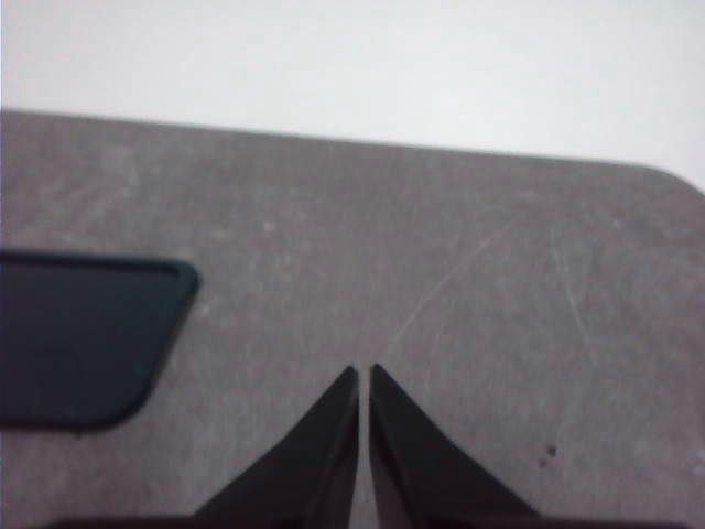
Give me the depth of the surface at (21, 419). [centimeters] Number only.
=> 25.7
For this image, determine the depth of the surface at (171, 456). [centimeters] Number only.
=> 25.5
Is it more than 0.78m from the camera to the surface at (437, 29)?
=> No.
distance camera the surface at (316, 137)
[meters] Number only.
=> 0.691
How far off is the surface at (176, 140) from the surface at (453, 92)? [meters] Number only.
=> 0.363
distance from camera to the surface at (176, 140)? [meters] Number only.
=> 0.628
